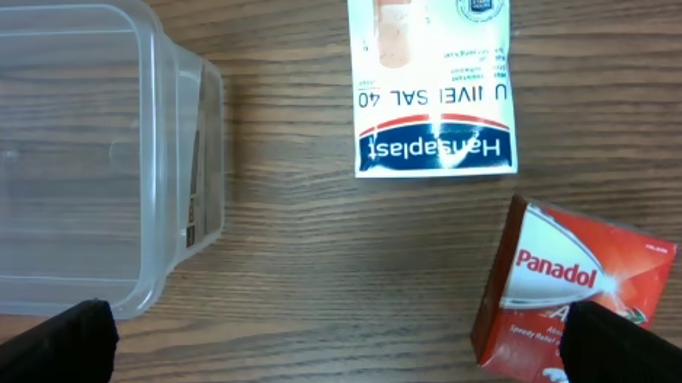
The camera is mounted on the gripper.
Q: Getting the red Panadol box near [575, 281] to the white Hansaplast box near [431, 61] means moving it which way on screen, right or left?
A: left
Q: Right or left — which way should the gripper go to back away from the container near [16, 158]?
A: right
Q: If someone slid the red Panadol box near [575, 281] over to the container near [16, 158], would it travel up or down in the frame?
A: up
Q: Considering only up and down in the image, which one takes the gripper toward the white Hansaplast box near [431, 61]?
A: up
